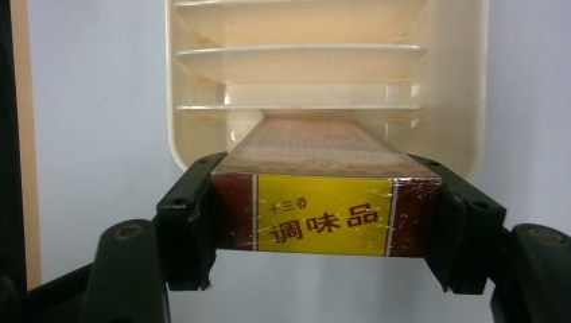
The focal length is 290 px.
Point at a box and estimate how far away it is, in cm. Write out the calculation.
Position in the image: (323, 193)
Edges: (211, 182), (437, 191)
Size in the image = sqrt((437 - 211)**2 + (191 - 182)**2) = 226 px
Real size ~ 5.9 cm
Depth = focal length * real size / size in the image = 290 * 5.9 / 226 = 7.6 cm
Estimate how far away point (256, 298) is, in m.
0.22
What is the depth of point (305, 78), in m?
0.19
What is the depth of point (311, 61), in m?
0.15
